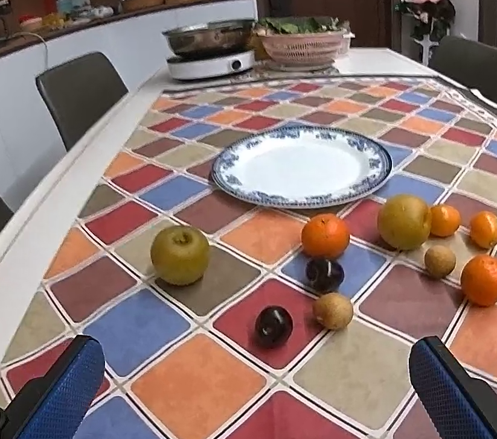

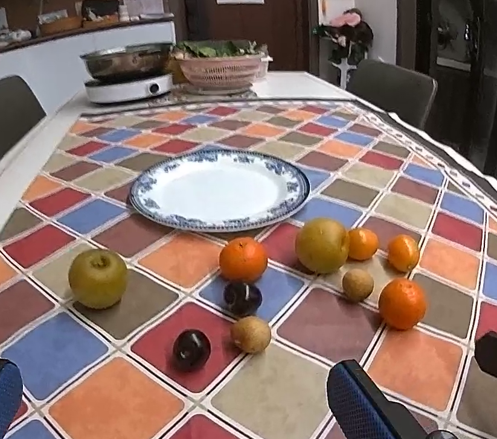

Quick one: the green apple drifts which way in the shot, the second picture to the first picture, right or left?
right

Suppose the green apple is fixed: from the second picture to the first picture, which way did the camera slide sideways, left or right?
left

